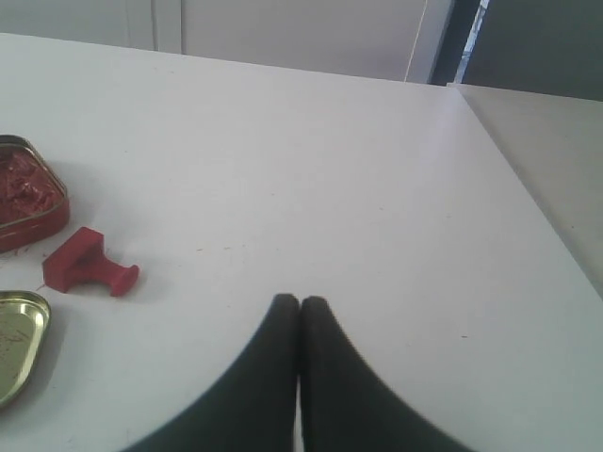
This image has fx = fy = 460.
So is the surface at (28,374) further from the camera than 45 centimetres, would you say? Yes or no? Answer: No.
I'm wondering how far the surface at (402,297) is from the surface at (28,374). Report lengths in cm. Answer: Around 24.8 centimetres.
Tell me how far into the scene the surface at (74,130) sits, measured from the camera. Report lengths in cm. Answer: Around 48.7 centimetres.
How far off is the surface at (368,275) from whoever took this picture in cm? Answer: Around 36.5 centimetres.
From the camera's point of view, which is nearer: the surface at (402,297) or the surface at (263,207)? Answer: The surface at (402,297).
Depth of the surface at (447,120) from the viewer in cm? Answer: Around 60.9 centimetres.
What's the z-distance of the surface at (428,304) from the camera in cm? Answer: Around 34.8 centimetres.
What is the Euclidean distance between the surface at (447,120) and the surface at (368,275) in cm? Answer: Around 32.6 centimetres.
